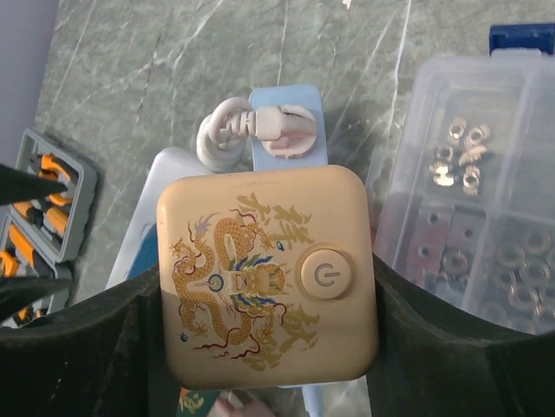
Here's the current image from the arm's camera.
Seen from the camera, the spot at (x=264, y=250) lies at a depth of 3.8 in.
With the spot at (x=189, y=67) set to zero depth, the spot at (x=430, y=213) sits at -5.7 in.
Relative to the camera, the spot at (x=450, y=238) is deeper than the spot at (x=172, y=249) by 4.4 in.
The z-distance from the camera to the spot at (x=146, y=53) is 16.2 in.
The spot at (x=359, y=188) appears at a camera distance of 3.9 in.
